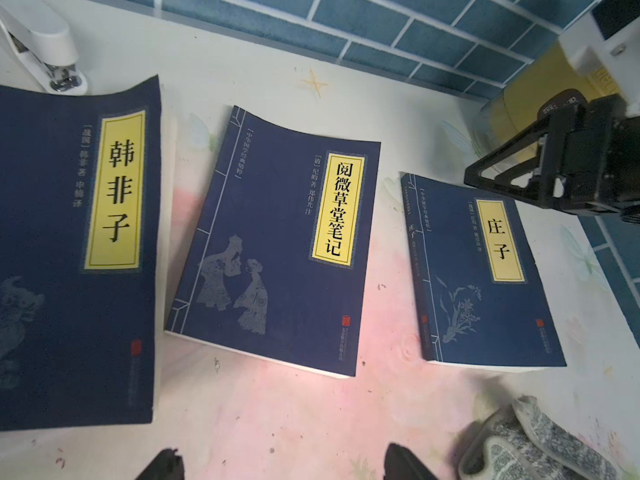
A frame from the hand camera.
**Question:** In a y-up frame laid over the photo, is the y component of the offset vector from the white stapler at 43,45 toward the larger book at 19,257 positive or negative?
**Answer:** negative

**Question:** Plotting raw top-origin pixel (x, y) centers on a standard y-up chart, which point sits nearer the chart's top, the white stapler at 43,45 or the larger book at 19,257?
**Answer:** the larger book

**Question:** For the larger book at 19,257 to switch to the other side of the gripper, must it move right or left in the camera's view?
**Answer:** right

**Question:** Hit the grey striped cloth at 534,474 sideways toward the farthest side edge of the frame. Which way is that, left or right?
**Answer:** left

